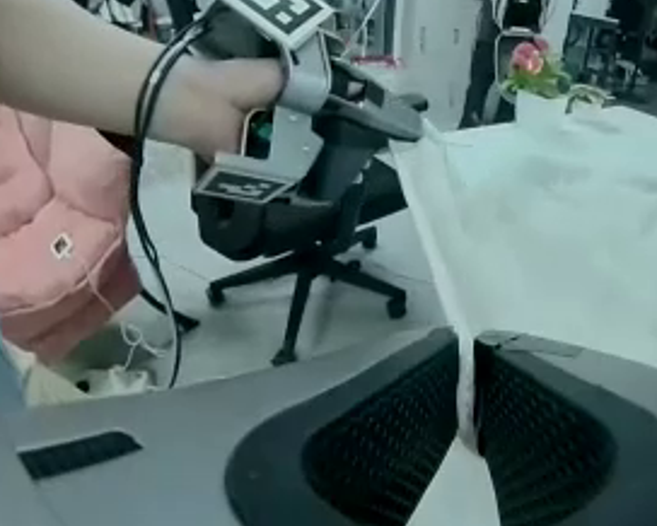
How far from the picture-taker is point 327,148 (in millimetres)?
282

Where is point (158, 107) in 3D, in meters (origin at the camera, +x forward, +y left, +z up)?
(0.219, 0.110, 0.087)

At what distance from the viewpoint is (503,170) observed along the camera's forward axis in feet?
1.328

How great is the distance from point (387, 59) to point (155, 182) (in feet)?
6.123

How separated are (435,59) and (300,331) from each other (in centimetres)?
228.9

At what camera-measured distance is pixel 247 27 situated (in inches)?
8.72

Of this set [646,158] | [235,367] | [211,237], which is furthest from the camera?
[235,367]

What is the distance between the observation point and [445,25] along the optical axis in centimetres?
226.0

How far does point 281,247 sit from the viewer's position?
920mm

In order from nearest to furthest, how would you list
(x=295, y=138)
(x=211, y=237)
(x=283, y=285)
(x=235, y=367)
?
(x=295, y=138), (x=211, y=237), (x=235, y=367), (x=283, y=285)

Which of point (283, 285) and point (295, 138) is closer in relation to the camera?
point (295, 138)

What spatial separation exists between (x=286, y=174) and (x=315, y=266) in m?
0.976

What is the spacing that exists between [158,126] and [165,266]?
1.425 metres

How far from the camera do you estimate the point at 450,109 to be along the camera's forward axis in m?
2.691

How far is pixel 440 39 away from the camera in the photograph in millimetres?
2336

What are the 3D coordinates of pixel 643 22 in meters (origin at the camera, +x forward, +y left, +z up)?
(2.197, -3.096, 2.361)

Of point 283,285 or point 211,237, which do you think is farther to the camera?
point 283,285

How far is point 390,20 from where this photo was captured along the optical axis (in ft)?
9.002

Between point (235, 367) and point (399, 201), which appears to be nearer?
point (399, 201)

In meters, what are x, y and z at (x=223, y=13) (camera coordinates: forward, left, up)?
(0.219, 0.083, 0.159)

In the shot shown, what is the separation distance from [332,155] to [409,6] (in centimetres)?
282.0

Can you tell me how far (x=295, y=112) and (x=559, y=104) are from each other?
46.3cm

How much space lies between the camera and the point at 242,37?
23.1 centimetres
